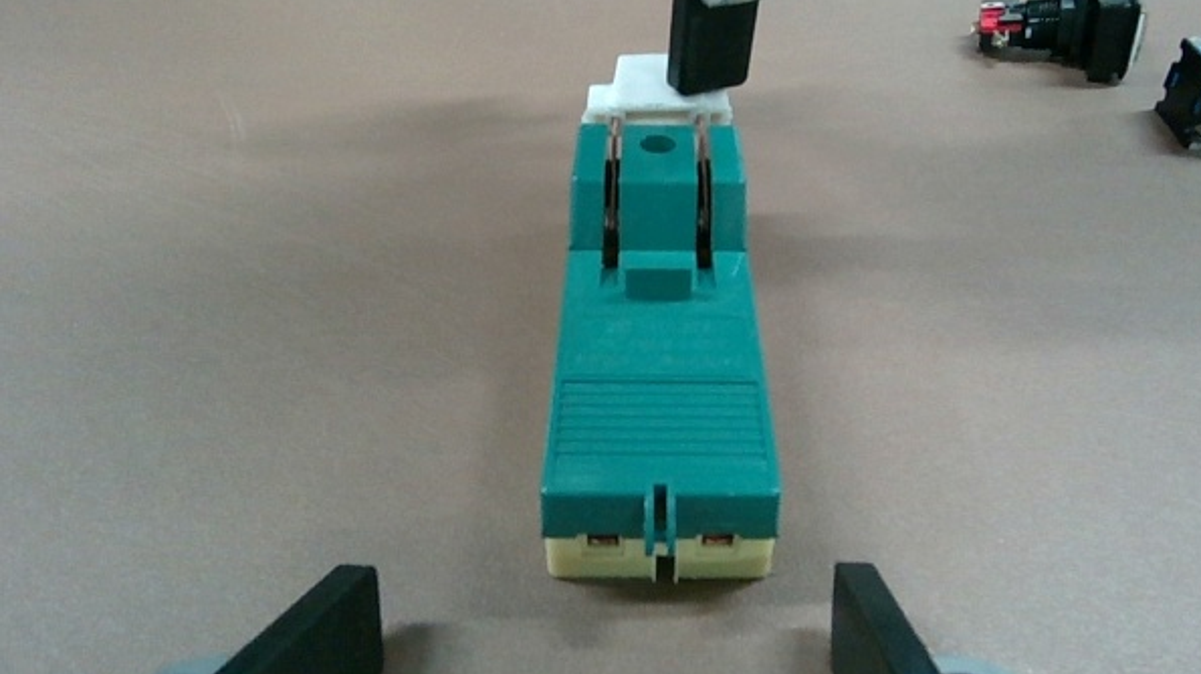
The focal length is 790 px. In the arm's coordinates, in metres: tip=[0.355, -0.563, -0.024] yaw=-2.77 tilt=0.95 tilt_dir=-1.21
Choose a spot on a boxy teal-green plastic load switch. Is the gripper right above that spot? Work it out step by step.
Boxy teal-green plastic load switch: at (657, 406)
Going straight down, the gripper lands at: (603, 609)
Offset right in the picture ~ 0.011 m
Offset up in the picture ~ 0.019 m
Picture right, in the arm's axes = (cos(yaw), sin(yaw)) = (cos(-2.77), sin(-2.77)) = (-0.932, -0.363)
Picture up, in the arm's axes = (-sin(yaw), cos(yaw)) = (0.363, -0.932)
Move = offset right * picture right + offset up * picture up = 0.011 * (-0.932, -0.363) + 0.019 * (0.363, -0.932) = (-0.003, -0.022) m
New position = tip + move = (0.355, -0.563) + (-0.003, -0.022) = (0.352, -0.585) m
Length of the move = sqrt((-0.003)**2 + (-0.022)**2) = 0.022 m
Lined up (within 0.02 m)? 0.022 >= 0.02, so no
